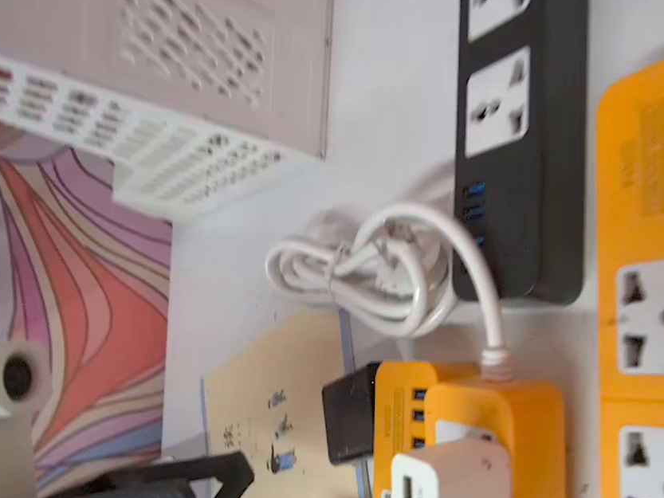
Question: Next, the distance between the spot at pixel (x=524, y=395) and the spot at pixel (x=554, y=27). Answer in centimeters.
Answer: 14.5 centimetres

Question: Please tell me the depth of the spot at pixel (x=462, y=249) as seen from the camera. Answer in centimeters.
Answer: 23.1 centimetres

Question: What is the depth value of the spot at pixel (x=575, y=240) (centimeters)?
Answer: 21.7 centimetres

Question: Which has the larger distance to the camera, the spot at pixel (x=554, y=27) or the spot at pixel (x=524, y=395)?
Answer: The spot at pixel (x=554, y=27)

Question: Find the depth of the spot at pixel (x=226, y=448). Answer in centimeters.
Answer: 50.3 centimetres

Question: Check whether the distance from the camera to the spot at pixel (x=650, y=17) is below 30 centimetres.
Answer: Yes

